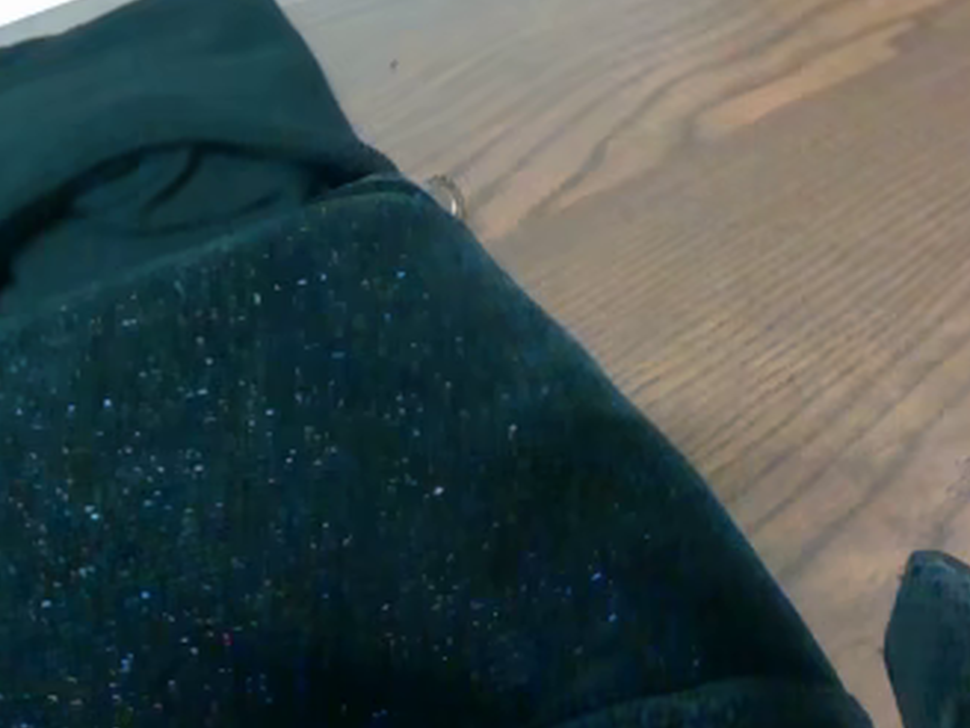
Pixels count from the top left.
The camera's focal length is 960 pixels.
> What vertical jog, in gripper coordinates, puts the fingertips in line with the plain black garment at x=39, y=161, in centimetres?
3.4 cm down
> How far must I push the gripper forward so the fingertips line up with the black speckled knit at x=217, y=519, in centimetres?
11.0 cm
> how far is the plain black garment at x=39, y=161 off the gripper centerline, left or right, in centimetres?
13.6 cm to the left
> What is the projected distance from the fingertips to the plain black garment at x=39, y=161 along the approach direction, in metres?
0.256 m
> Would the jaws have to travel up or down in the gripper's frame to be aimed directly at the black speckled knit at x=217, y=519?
Down
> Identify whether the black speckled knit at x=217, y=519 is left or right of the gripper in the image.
Left
